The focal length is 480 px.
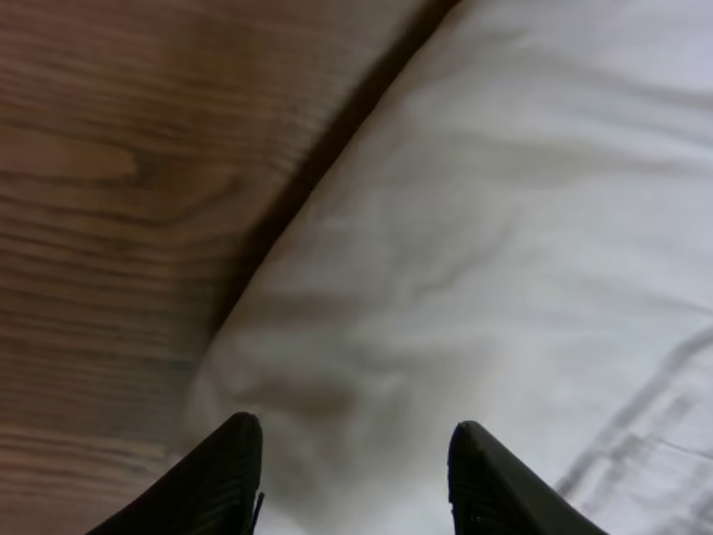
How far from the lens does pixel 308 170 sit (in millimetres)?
190

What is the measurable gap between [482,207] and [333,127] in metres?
0.068

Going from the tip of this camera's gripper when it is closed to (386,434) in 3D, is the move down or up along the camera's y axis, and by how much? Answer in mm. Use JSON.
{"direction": "down", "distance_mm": 37}

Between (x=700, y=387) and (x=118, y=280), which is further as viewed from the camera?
(x=700, y=387)

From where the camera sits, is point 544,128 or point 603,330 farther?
point 603,330

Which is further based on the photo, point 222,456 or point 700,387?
point 700,387

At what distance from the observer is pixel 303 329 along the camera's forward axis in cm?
19.6

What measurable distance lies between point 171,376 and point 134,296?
0.124 ft

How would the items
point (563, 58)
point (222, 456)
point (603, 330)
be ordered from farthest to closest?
1. point (603, 330)
2. point (563, 58)
3. point (222, 456)

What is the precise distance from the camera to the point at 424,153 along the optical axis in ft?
0.621

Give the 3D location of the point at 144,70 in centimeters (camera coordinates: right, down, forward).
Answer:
(-7.8, -7.2, 17.6)

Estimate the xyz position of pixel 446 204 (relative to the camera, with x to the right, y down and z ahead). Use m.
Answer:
(0.036, -0.025, 0.195)

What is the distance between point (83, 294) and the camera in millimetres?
194

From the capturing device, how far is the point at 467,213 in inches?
7.74

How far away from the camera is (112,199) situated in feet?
0.610

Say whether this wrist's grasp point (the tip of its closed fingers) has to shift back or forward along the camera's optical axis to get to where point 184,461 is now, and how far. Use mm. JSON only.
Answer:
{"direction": "back", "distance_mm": 24}

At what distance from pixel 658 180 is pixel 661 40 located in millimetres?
55

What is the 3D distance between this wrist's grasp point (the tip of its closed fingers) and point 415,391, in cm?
11.7

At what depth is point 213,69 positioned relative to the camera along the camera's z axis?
0.178 metres

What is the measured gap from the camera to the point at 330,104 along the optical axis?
0.607 ft

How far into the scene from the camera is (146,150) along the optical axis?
183 mm

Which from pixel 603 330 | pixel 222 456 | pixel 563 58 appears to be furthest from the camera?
pixel 603 330

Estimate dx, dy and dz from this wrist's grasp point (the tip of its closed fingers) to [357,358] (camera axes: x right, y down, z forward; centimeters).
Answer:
(0.1, 0.4, 10.6)

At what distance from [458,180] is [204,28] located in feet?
0.363

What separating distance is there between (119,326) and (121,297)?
0.040ft

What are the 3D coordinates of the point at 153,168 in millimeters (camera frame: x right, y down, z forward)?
(-78, -38, 185)
